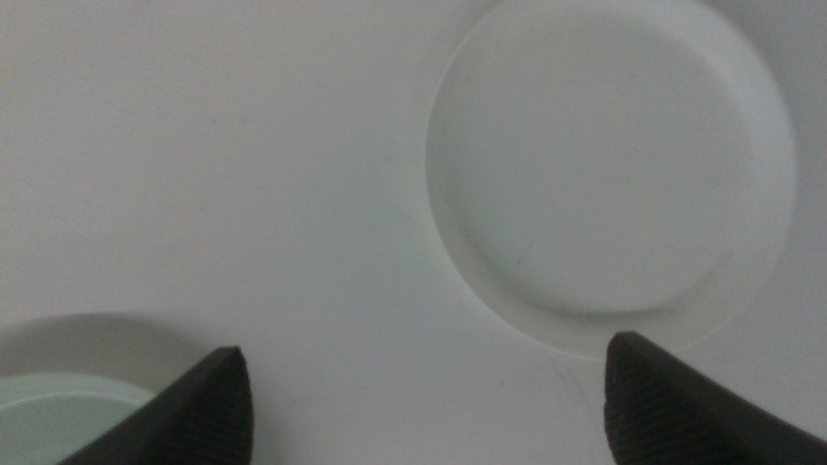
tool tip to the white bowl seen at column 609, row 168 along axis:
0.185 metres.
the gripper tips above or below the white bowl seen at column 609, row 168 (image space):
Below.
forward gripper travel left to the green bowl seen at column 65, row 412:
0.110 metres.
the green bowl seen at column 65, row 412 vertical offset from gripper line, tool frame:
0.092 metres down.
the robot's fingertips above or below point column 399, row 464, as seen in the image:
Above.
